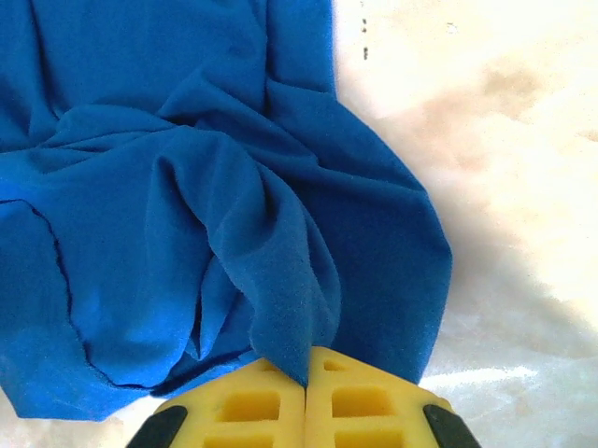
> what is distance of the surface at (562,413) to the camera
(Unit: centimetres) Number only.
15.2
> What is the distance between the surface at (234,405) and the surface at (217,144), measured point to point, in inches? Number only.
5.1
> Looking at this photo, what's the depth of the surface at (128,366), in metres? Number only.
0.205
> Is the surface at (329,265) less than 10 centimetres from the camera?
no
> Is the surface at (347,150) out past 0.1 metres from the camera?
yes
